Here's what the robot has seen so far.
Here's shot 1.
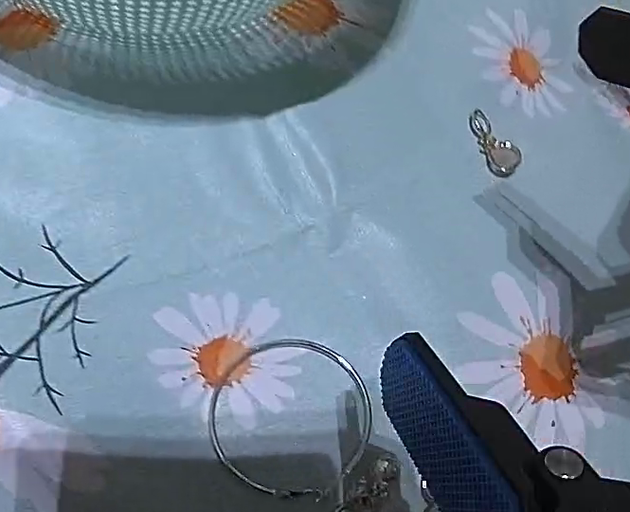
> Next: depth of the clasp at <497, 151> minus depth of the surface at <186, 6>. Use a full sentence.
From the viewpoint, the clasp at <497, 151> is farther than the surface at <186, 6> by approximately 5.0 centimeters.
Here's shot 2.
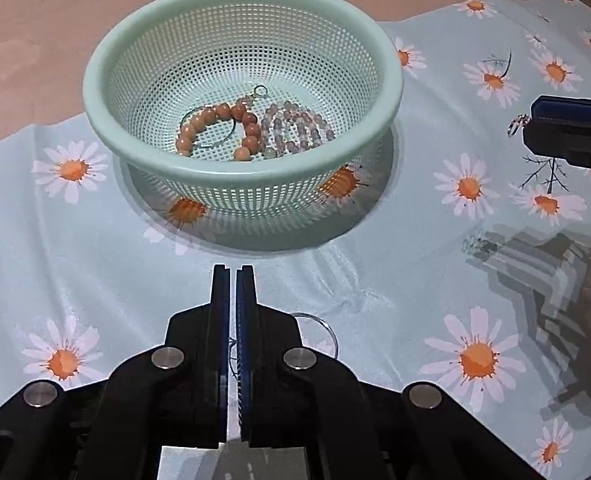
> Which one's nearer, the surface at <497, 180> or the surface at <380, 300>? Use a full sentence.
From the camera's viewpoint, the closer of the surface at <497, 180> and the surface at <380, 300> is the surface at <380, 300>.
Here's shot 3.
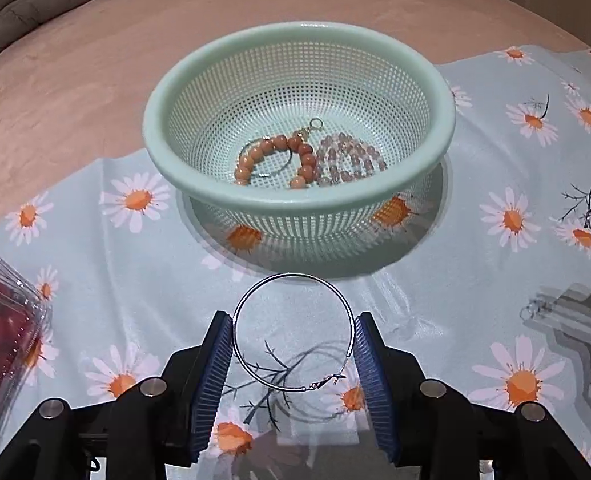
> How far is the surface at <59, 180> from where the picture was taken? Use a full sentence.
The depth of the surface at <59, 180> is 28.9 centimeters.
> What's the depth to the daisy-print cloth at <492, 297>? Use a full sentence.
The photo places the daisy-print cloth at <492, 297> at a depth of 20.6 centimeters.
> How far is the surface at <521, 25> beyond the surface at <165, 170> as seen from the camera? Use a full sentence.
The depth of the surface at <521, 25> exceeds that of the surface at <165, 170> by 26.6 centimeters.
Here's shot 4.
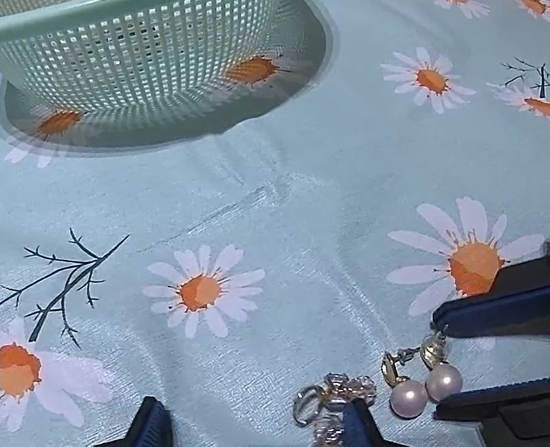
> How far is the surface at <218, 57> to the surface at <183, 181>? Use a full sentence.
Measured point to point, the surface at <218, 57> and the surface at <183, 181> are 6.9 centimeters apart.
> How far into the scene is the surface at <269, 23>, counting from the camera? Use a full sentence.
The camera sees the surface at <269, 23> at a depth of 21.8 centimeters.
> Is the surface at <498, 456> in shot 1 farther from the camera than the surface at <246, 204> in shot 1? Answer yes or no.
No.
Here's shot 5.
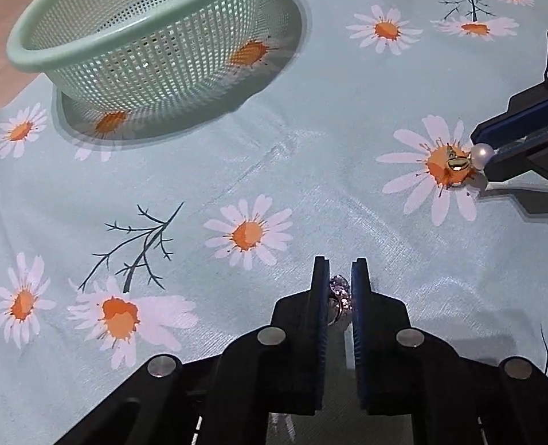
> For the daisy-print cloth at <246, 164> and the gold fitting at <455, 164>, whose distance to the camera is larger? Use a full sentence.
Between the gold fitting at <455, 164> and the daisy-print cloth at <246, 164>, the one that lies farther from the camera is the daisy-print cloth.
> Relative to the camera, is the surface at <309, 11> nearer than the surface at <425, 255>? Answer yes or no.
No.
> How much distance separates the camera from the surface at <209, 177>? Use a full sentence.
The camera's distance to the surface at <209, 177> comes out to 18.2 centimeters.
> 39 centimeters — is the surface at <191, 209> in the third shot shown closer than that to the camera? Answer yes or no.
Yes.
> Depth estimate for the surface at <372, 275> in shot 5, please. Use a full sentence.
Seen from the camera, the surface at <372, 275> in shot 5 lies at a depth of 14.2 centimeters.
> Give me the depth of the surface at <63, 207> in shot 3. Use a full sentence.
The camera sees the surface at <63, 207> in shot 3 at a depth of 26.1 centimeters.
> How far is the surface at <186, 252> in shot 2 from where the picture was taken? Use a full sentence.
From where the picture was taken, the surface at <186, 252> in shot 2 is about 24.8 centimeters away.
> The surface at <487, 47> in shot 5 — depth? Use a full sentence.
The z-distance from the camera to the surface at <487, 47> in shot 5 is 19.4 centimeters.
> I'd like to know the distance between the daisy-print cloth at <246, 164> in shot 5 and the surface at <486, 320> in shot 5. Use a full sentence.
The vector from the daisy-print cloth at <246, 164> in shot 5 to the surface at <486, 320> in shot 5 has a length of 13.7 centimeters.
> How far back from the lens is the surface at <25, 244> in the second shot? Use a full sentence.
The distance between the lens and the surface at <25, 244> in the second shot is 23.5 centimeters.
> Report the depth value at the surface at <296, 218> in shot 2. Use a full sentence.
Relative to the camera, the surface at <296, 218> in shot 2 sits at a depth of 26.6 centimeters.
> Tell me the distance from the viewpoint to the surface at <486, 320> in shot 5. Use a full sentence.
The camera depth at the surface at <486, 320> in shot 5 is 12.4 centimeters.
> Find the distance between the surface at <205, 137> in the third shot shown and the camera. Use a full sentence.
The camera sees the surface at <205, 137> in the third shot shown at a depth of 28.0 centimeters.
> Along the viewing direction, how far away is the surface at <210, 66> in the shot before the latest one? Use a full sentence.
In camera coordinates, the surface at <210, 66> in the shot before the latest one has a depth of 19.9 centimeters.
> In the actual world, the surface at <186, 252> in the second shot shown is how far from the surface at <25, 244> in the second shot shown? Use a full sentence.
From the surface at <186, 252> in the second shot shown to the surface at <25, 244> in the second shot shown it is 11.7 centimeters.
